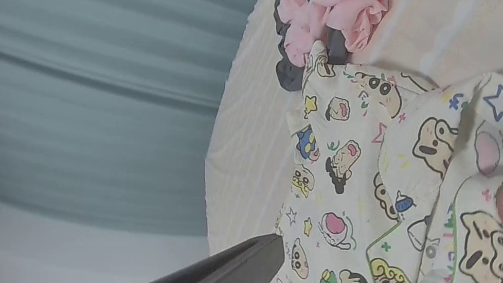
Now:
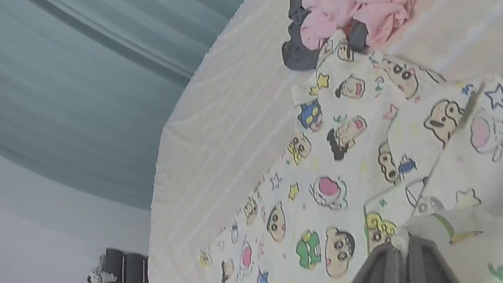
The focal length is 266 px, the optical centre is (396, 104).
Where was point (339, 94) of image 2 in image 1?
[329, 117]
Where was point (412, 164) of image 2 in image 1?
[409, 201]
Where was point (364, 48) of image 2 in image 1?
[347, 57]
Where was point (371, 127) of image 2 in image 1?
[363, 154]
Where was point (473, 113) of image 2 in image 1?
[475, 127]
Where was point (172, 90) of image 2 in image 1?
[204, 122]
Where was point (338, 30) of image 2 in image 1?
[316, 42]
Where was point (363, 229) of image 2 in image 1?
[371, 275]
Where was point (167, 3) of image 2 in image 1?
[178, 43]
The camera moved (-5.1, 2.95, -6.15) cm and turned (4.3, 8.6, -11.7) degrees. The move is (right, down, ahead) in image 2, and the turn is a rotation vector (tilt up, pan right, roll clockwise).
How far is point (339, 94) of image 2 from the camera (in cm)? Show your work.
Match in image 1: (329, 117)
Lens distortion: small
With the camera's turn undone = (329, 117) rotated by (-4.3, -8.6, 11.7) degrees = (281, 119)
Shift in x = 281 - 339 = -58 px
Pixels from centre = 281 - 396 = -115 px
Depth = (focal length × move right - pixels from centre × move ahead) / shift = (266 × (-5.1) - (-115) × (-6.15)) / (-58) = (-1356.6 - 707.25) / (-58) = -2063.85 / (-58) = 35.6 cm
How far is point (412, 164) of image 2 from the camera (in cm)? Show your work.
Match in image 1: (409, 201)
Lens distortion: small
With the camera's turn undone = (409, 201) rotated by (-4.3, -8.6, 11.7) degrees = (346, 222)
Shift in x = 346 - 412 = -66 px
Pixels from centre = 346 - 396 = -50 px
Depth = (focal length × move right - pixels from centre × move ahead) / shift = (266 × (-5.1) - (-50) × (-6.15)) / (-66) = (-1356.6 - 307.5) / (-66) = -1664.1 / (-66) = 25.2 cm
